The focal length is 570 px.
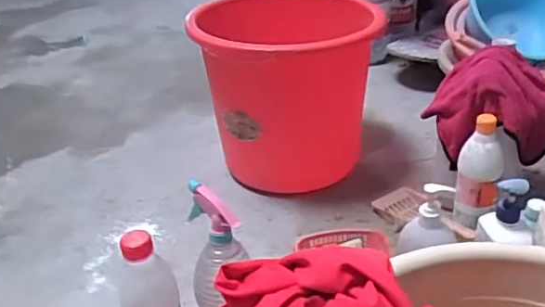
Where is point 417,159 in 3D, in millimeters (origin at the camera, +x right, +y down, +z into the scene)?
(287, 11, 1113)

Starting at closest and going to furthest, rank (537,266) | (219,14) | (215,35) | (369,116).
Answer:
(537,266) → (215,35) → (219,14) → (369,116)

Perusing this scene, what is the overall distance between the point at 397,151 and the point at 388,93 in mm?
340

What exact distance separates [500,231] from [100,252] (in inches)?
24.07

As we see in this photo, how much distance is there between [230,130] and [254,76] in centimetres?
13.8

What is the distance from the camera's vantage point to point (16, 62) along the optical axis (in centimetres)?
177.3

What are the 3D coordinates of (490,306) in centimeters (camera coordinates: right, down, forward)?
(18.7, 13.1, 47.7)

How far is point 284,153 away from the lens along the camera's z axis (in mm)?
1003

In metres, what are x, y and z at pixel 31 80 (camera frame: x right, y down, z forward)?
(-0.661, -0.203, 1.633)

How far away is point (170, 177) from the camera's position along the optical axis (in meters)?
1.14

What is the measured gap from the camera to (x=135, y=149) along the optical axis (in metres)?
1.23

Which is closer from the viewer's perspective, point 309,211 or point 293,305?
point 293,305

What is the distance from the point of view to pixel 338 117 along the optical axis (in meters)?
0.98

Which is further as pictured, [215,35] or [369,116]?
[369,116]

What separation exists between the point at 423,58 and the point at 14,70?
1169mm

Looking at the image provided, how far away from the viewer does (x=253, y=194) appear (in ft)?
3.42

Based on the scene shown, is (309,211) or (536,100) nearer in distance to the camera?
(536,100)

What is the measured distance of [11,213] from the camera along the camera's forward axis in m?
1.05

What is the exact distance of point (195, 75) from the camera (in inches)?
59.96

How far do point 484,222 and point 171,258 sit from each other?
47.7 centimetres

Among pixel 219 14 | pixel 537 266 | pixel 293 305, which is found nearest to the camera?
pixel 293 305

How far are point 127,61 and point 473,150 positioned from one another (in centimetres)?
113.9

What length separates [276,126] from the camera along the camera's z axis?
38.07 inches
